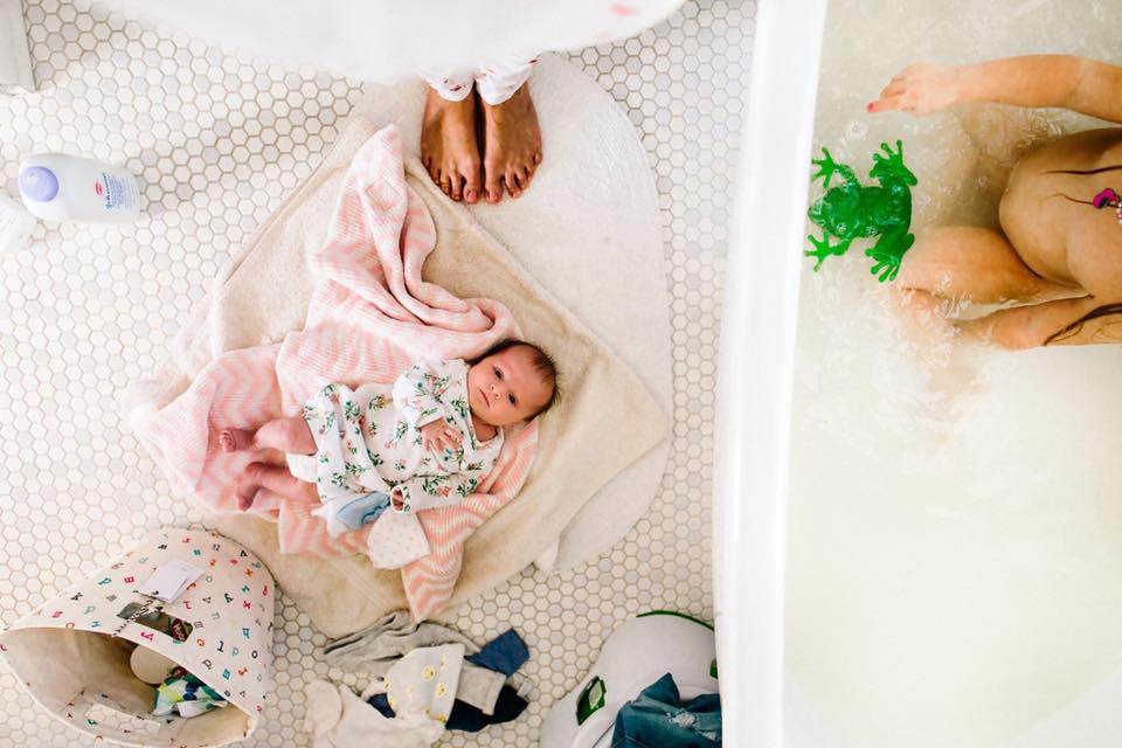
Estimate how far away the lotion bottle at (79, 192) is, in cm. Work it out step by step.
Edge pixels: (17, 187), (140, 189)
True size ≈ 19.2 cm
Apparent size = √((140 - 17)² + (189 - 187)²) = 123 px
Focal length ≈ 820 px
Depth = focal length × true size / apparent size = 820 × 19.2 / 123 = 128.0 cm
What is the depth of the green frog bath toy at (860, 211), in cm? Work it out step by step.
Edge pixels: (883, 142), (883, 282)
True size ≈ 20.7 cm
Apparent size = 282 - 142 = 140 px
Depth = focal length × true size / apparent size = 820 × 20.7 / 140 = 121.2 cm
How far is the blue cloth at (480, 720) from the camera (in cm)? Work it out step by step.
Edge pixels: (445, 725), (528, 701)
True size ≈ 15.3 cm
Apparent size = √((528 - 445)² + (725 - 701)²) = 86 px
Depth = focal length × true size / apparent size = 820 × 15.3 / 86 = 145.9 cm
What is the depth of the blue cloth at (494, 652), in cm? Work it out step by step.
Edge pixels: (471, 663), (516, 630)
True size ≈ 10.0 cm
Apparent size = √((516 - 471)² + (663 - 630)²) = 56 px
Depth = focal length × true size / apparent size = 820 × 10.0 / 56 = 146.4 cm
